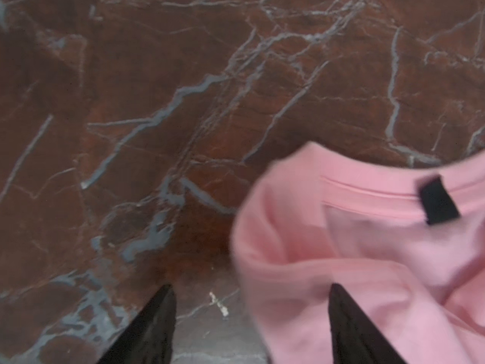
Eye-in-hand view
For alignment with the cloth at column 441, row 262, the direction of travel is right.
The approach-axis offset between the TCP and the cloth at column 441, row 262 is 2.4 centimeters.
